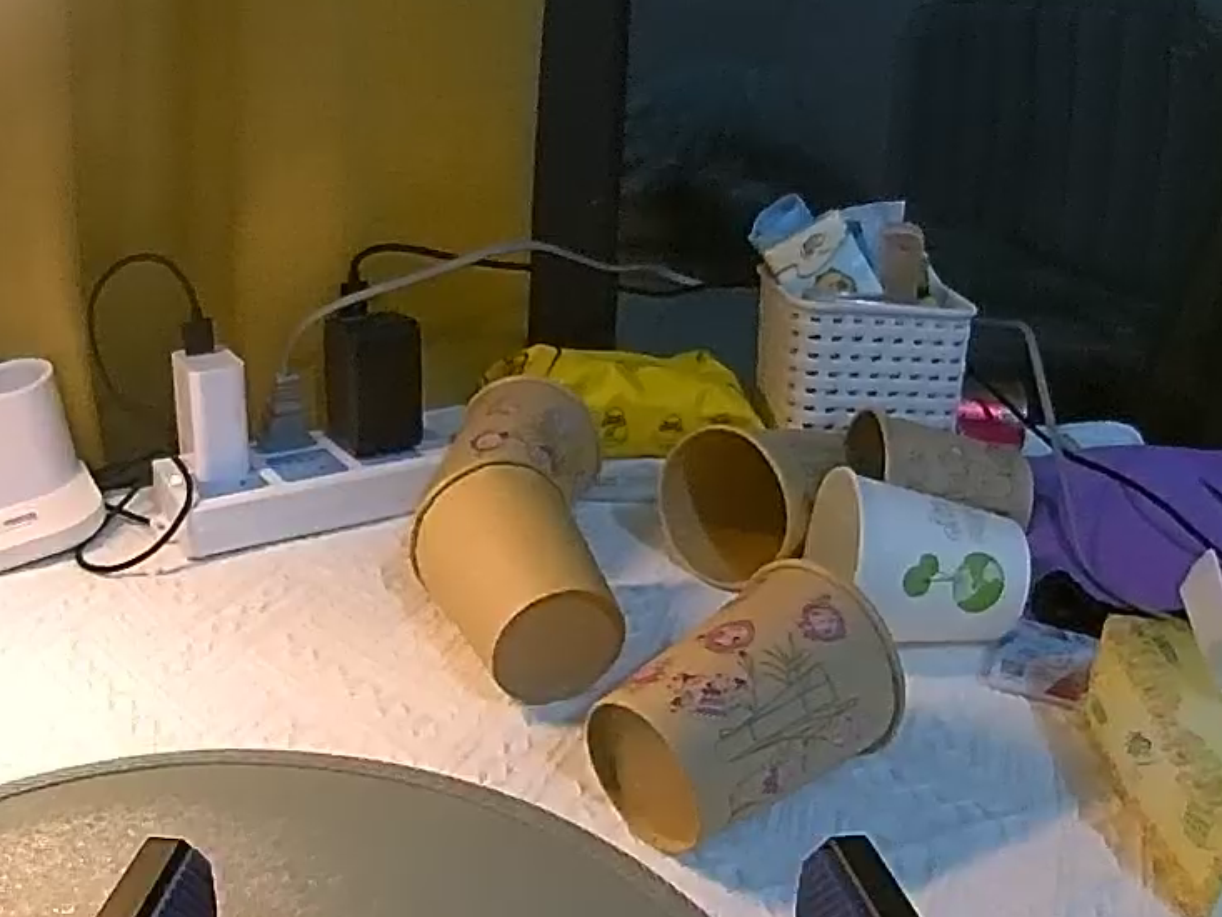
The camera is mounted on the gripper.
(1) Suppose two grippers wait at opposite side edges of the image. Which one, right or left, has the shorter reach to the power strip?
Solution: left
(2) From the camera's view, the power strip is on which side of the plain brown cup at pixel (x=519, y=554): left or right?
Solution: left
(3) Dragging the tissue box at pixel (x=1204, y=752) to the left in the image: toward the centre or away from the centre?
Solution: toward the centre
